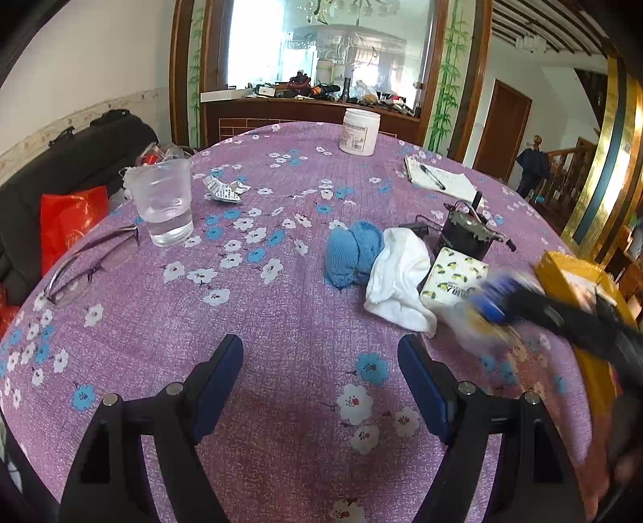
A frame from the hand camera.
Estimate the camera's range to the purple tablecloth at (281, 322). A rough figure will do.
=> 18 cm
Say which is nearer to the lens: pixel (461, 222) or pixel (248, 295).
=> Pixel (248, 295)
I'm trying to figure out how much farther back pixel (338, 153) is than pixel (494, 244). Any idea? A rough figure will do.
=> 23 cm
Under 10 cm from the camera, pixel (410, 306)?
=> No
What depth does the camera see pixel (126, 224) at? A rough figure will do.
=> 23 cm
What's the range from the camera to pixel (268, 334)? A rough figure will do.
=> 17 cm
